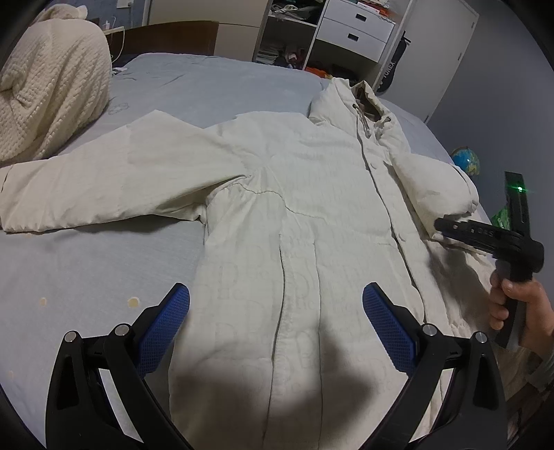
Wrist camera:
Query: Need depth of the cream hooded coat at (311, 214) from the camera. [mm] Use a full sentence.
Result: From where the picture was taken, the cream hooded coat at (311, 214) is about 238 mm away.
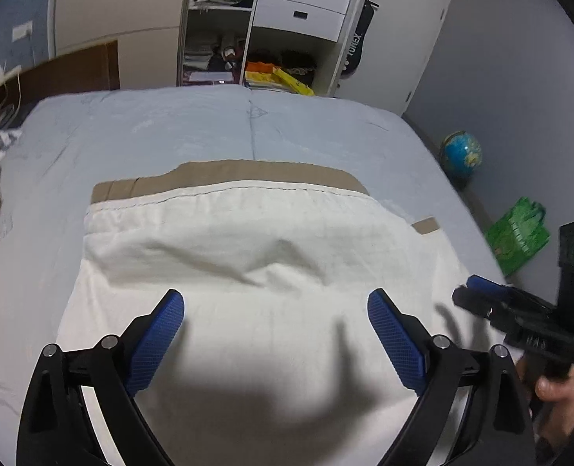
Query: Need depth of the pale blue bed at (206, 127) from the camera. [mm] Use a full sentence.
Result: From where the picture was taken, the pale blue bed at (206, 127) is about 516 mm away.
